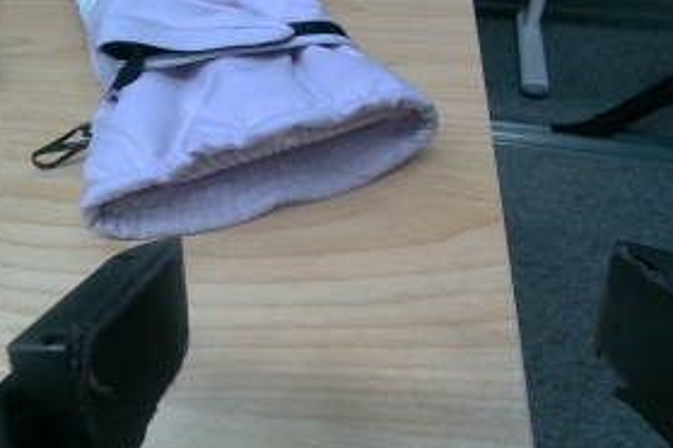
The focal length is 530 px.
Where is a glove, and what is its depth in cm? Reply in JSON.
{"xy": [252, 119], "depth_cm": 15.9}
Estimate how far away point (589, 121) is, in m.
1.265
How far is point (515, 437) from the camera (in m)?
0.124
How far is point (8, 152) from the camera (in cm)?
20.1
